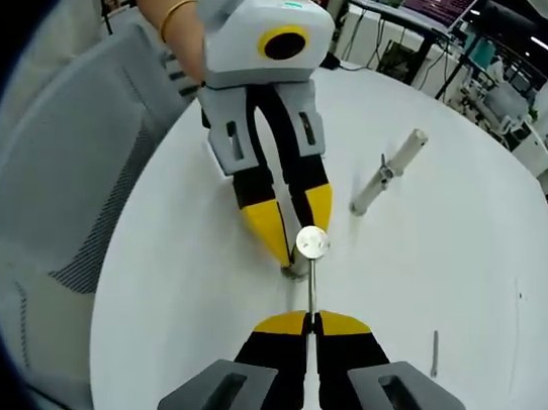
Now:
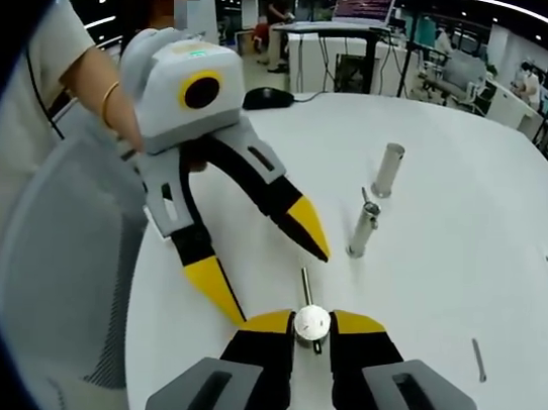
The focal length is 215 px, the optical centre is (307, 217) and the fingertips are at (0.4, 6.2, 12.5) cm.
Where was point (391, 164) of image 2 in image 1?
[411, 148]
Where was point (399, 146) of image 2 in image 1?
[424, 135]
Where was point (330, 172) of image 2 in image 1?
[355, 136]
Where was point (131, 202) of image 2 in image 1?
[160, 115]
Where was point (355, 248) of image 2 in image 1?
[358, 207]
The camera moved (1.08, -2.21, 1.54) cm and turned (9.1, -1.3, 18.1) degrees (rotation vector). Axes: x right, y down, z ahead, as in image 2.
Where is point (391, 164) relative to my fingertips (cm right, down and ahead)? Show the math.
Same point in image 1: (411, 148)
Lens distortion: too large to triangulate
Estimated depth ≈ 20.5 cm
Right of the camera ≈ 8.7 cm
Down from the camera ≈ -5.6 cm
Offset = (right, down, depth) - fingertips = (8.7, -5.6, 20.5) - (0.4, 6.2, 12.5) = (8.3, -11.8, 8.0) cm
Would the fingertips close on that exact spot? no
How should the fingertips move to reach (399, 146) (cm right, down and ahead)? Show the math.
Same point in image 1: (424, 135)
Lens distortion: too large to triangulate
Estimated depth ≈ 19.7 cm
Right of the camera ≈ 9.5 cm
Down from the camera ≈ -7.3 cm
Offset = (right, down, depth) - fingertips = (9.5, -7.3, 19.7) - (0.4, 6.2, 12.5) = (9.1, -13.5, 7.2) cm
Would the fingertips close on that exact spot? no
